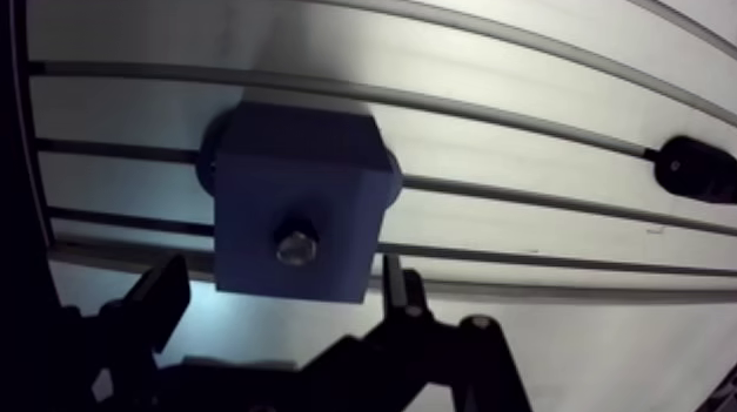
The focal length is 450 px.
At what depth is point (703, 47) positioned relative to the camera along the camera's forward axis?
0.780 feet

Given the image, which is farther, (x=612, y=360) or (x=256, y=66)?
(x=612, y=360)

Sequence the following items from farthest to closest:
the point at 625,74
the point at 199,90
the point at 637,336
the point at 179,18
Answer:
the point at 637,336, the point at 625,74, the point at 199,90, the point at 179,18

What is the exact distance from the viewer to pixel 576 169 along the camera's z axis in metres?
0.28

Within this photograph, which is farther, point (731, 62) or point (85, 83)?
point (731, 62)

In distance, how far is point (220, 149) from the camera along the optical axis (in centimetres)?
17.7

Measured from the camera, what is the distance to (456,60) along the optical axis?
23.5cm

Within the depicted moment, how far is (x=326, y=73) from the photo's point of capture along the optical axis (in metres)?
0.23

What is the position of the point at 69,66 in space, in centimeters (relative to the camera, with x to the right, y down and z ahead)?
(-17.5, -8.4, 21.3)

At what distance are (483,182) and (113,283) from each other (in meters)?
0.26

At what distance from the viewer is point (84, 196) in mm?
249

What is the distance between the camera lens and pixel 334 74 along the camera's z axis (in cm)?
23.2

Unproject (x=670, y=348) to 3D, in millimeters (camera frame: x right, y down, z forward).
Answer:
(329, 152, 390)

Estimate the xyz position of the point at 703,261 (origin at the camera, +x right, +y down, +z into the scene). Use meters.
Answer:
(0.326, 0.051, 0.347)

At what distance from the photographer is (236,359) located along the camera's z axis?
0.32 metres

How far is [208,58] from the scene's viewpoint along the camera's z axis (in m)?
0.22

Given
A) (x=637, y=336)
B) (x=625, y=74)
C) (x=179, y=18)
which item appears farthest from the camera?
(x=637, y=336)

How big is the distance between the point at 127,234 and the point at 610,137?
33.4 centimetres

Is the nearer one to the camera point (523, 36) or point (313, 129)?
point (313, 129)

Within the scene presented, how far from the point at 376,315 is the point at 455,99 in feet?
0.52

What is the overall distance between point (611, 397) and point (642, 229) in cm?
23.0

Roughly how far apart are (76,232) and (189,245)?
0.09 meters

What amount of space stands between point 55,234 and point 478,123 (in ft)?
0.96
